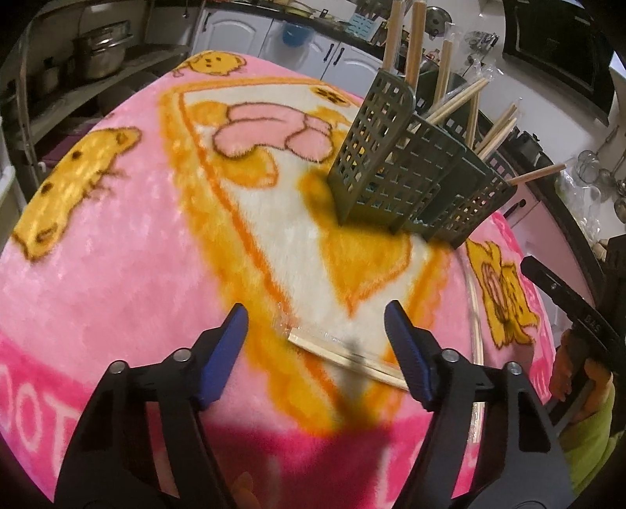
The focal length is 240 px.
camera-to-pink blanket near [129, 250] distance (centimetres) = 11
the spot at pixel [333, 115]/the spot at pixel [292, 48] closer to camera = spot at pixel [333, 115]
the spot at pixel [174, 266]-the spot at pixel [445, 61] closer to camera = spot at pixel [174, 266]
